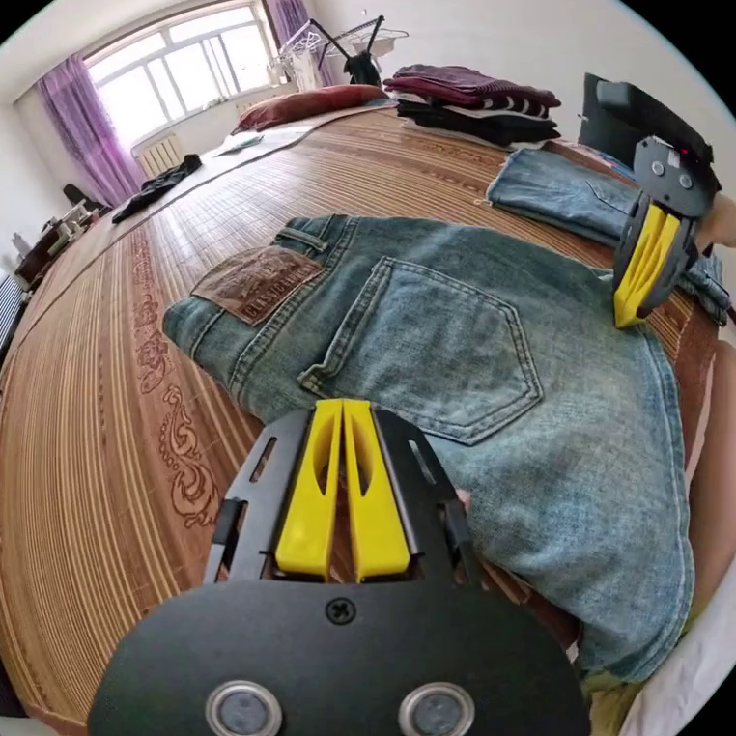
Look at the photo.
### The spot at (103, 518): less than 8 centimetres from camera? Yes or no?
No.

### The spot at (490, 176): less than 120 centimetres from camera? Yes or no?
Yes.

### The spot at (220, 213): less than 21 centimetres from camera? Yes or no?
No.

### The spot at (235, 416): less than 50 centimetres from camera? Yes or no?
Yes.

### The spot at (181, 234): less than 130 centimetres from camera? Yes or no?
Yes.

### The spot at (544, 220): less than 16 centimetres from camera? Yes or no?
No.

